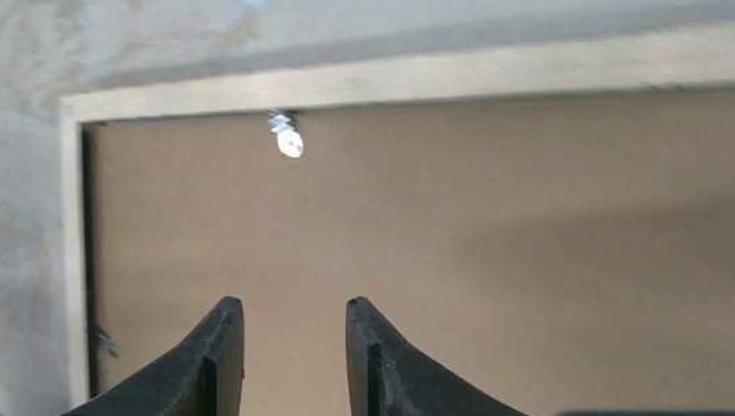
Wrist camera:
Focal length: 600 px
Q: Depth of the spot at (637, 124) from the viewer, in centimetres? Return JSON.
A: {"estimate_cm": 18.4}
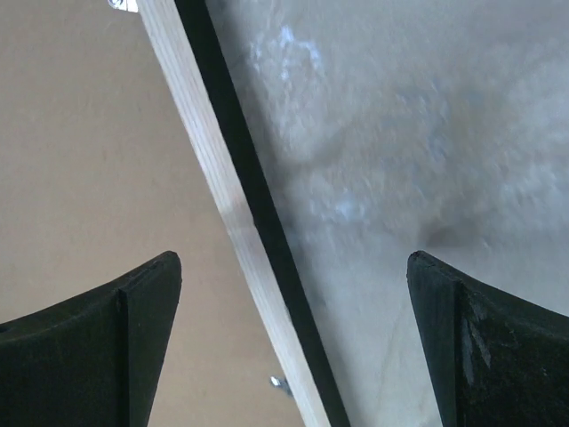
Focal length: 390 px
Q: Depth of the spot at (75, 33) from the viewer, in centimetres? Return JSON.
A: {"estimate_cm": 16.5}
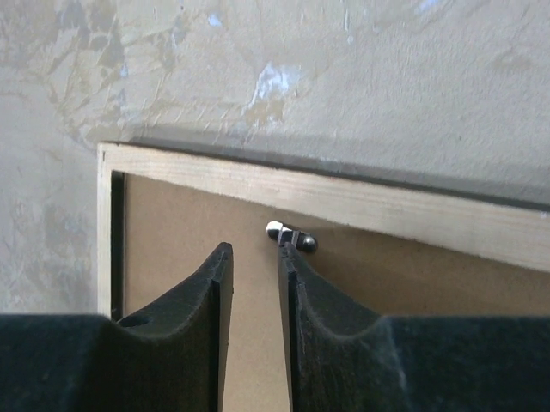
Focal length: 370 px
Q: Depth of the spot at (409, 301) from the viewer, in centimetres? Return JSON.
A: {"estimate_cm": 12.9}
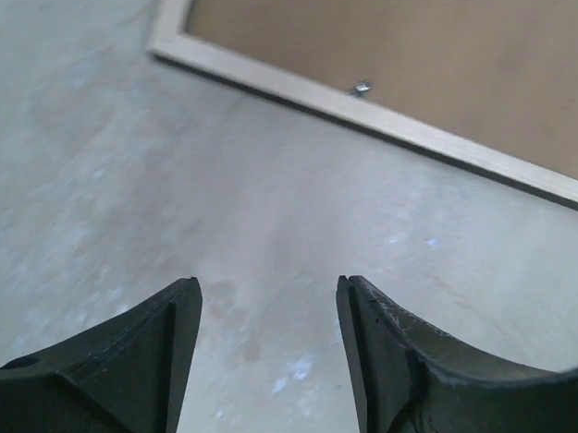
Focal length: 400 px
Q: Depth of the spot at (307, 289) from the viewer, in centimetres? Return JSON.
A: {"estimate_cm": 26.1}
